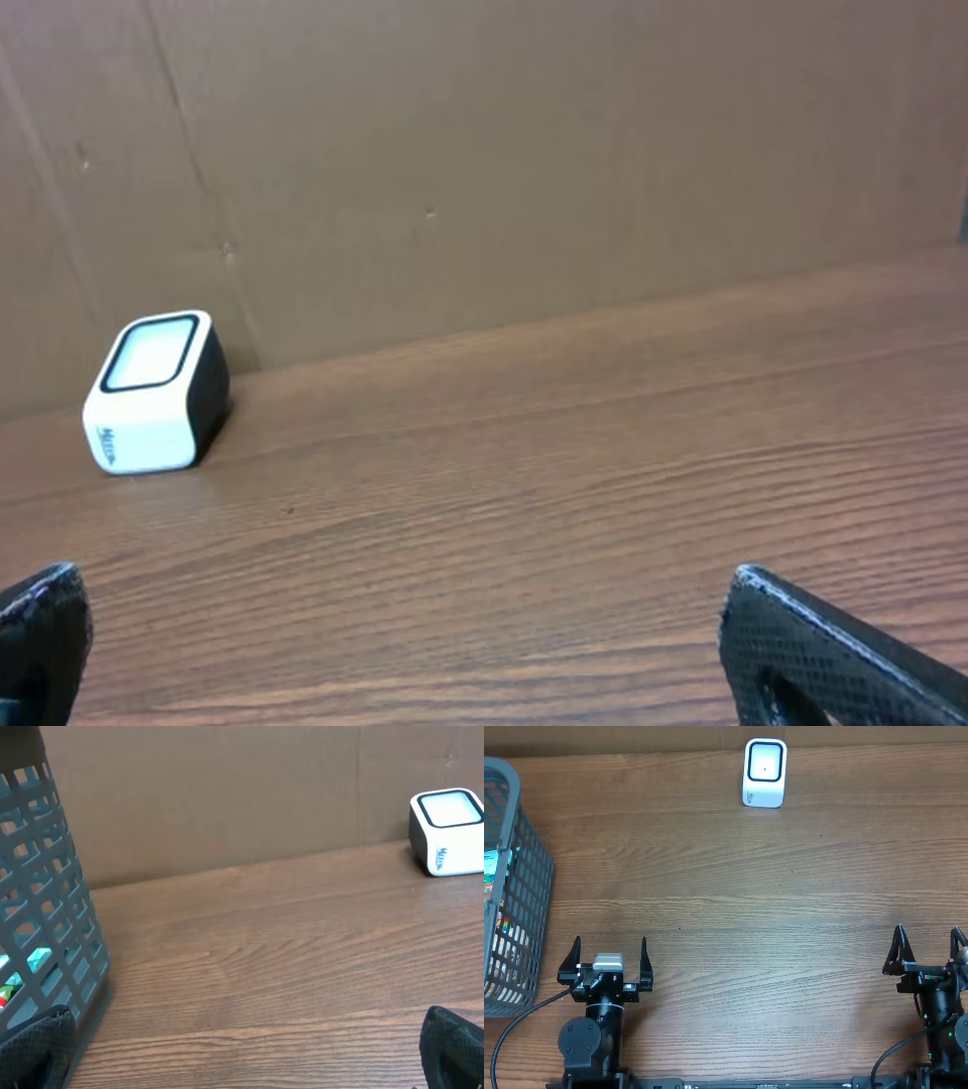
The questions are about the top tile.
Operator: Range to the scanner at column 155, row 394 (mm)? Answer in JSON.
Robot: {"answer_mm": 502}
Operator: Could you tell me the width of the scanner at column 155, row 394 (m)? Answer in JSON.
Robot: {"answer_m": 0.115}
